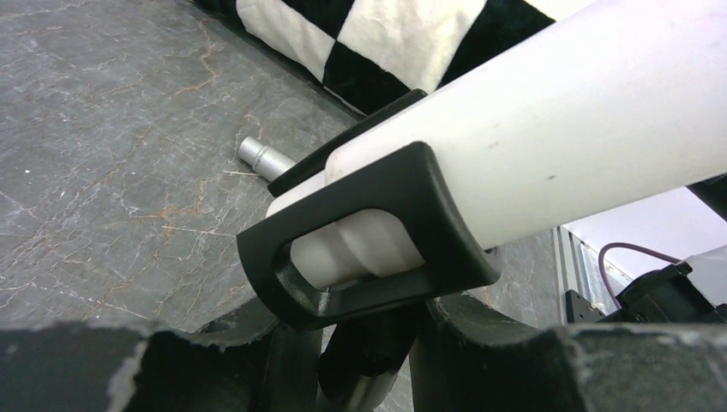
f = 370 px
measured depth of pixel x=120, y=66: 373 mm.
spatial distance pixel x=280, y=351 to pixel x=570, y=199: 61 mm.
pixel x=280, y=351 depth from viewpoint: 72 mm.
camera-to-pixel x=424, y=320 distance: 94 mm.
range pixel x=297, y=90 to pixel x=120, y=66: 221 mm.
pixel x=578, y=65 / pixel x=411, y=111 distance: 31 mm.
